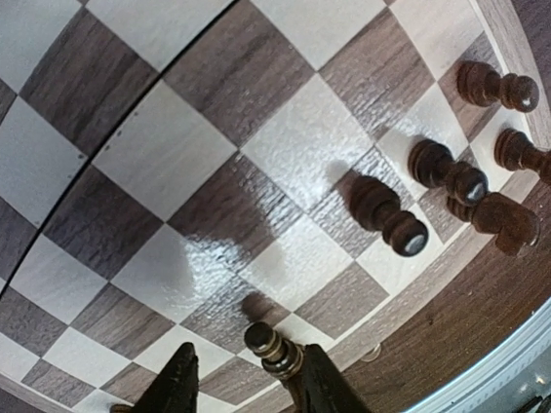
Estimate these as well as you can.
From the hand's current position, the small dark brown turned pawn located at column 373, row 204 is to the right.
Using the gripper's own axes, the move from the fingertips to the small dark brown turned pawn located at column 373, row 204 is 1.4 inches right, 1.7 inches up and 0.8 inches forward.
